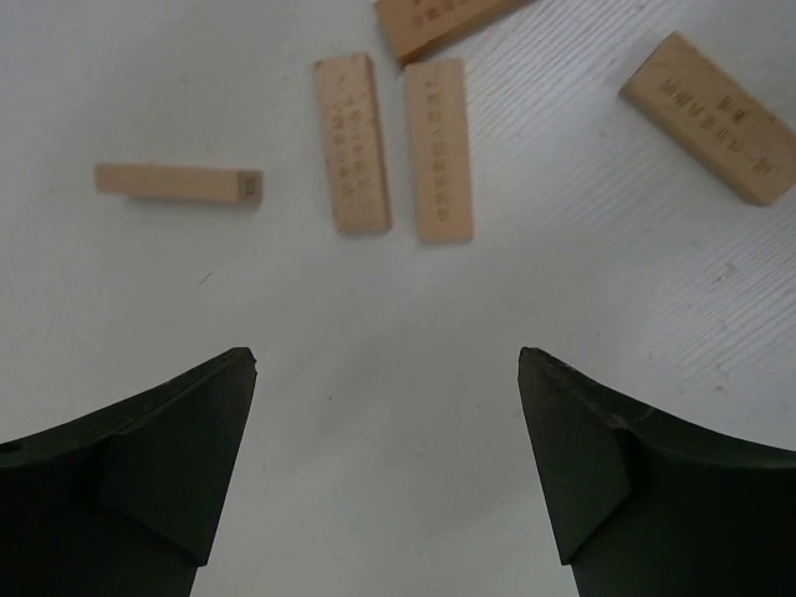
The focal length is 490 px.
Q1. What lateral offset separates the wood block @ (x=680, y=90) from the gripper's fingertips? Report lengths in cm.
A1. It comes to 11.4 cm to the right.

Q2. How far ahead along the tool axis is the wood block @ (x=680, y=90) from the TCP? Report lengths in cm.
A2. 9.9 cm or so.

